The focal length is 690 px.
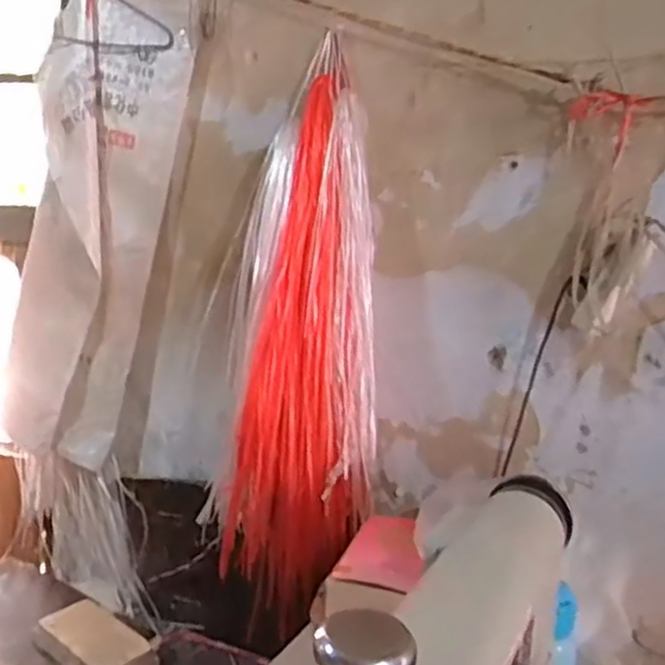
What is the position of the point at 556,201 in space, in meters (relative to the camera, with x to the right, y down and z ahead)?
(0.363, -0.212, 1.120)

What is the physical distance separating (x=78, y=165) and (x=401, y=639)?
1.303 meters

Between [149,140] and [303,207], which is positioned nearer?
[303,207]

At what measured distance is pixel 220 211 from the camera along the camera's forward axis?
1.365 meters

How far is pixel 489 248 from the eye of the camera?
3.806 ft

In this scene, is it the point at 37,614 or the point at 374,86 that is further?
the point at 37,614

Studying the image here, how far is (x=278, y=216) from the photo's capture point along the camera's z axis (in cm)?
118.3

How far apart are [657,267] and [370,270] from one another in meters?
0.449

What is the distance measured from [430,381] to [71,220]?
79.6 cm

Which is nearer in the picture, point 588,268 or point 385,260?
point 588,268

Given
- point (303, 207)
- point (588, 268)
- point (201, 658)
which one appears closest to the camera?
point (588, 268)

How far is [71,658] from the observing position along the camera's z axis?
4.022 ft

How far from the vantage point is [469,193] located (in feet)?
3.885

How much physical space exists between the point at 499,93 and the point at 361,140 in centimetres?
24.3

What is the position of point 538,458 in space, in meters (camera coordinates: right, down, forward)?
(0.340, 0.208, 1.138)

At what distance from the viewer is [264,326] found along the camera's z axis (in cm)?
116.4

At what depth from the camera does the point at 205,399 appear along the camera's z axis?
1412 mm

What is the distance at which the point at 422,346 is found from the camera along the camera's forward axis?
1.210 meters

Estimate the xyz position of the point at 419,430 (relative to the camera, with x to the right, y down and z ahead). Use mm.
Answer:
(152, 171, 1210)

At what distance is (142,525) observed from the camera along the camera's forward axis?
1.452 metres

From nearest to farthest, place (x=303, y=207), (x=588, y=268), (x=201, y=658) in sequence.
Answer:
(x=588, y=268)
(x=303, y=207)
(x=201, y=658)

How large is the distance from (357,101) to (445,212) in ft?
0.805

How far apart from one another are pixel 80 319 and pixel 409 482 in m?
0.770
